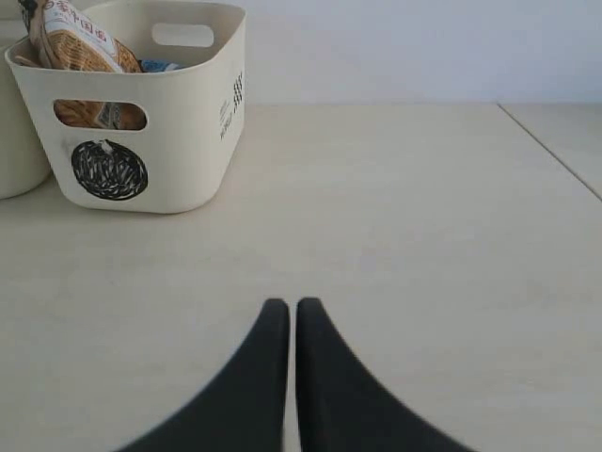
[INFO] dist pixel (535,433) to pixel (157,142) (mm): 342
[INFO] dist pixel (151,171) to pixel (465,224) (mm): 296
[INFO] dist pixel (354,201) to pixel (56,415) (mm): 310
